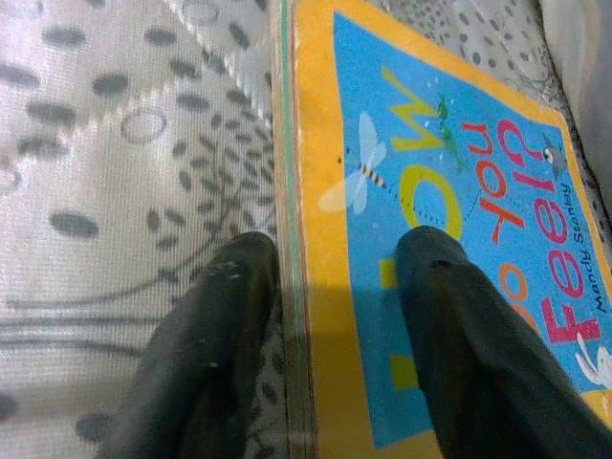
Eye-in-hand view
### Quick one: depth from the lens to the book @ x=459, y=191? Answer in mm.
That's 144 millimeters.

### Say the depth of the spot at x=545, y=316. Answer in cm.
The camera is 15.1 centimeters from the spot at x=545, y=316.

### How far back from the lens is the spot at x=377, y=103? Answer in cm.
Around 13.0 centimeters.

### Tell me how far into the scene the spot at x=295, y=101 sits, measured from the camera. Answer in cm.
It's roughly 11.2 centimeters from the lens.

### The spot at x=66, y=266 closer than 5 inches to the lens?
Yes.

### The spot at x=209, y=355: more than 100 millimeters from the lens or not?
No.

